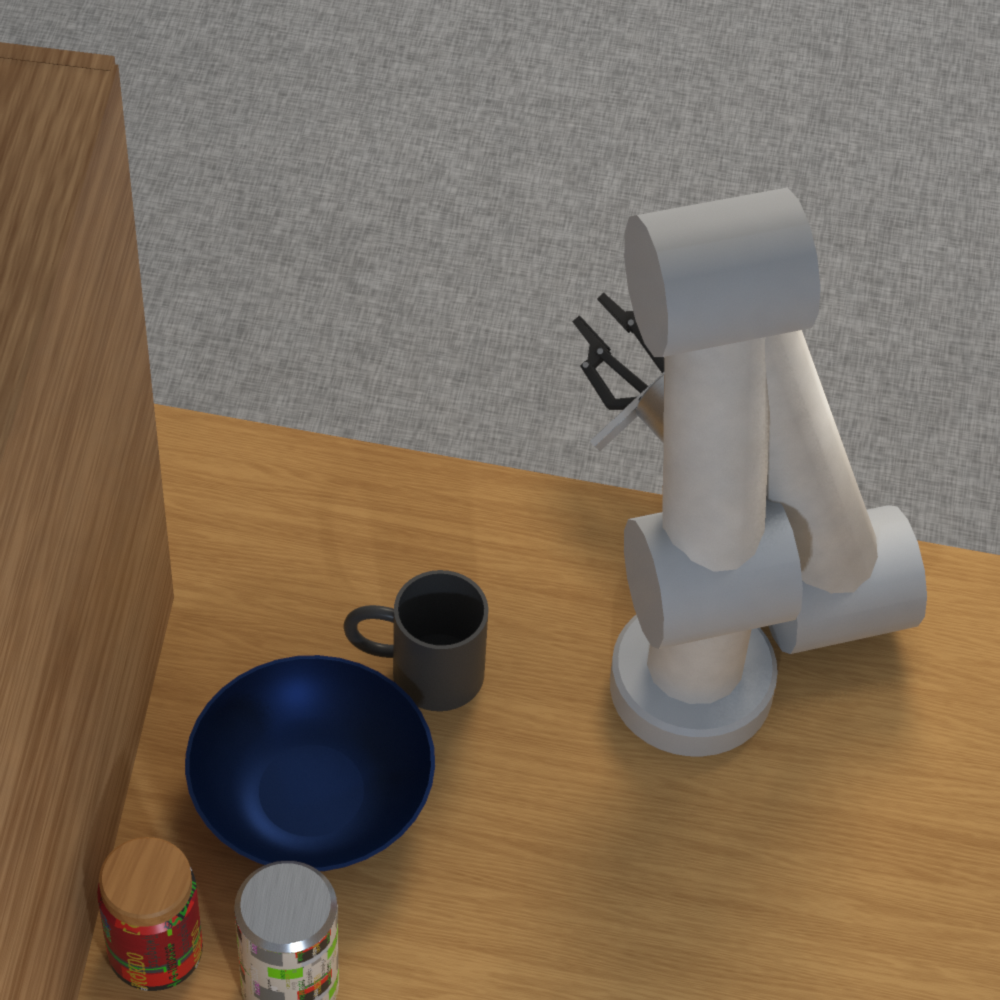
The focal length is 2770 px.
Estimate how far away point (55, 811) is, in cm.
170.5
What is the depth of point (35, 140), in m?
1.569
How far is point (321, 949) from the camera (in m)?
1.781
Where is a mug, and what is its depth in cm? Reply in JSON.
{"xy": [432, 638], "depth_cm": 204.2}
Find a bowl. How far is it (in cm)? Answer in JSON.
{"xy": [310, 762], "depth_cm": 197.6}
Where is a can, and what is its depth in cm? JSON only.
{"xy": [287, 934], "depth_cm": 176.6}
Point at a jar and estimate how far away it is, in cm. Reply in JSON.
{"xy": [150, 914], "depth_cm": 178.6}
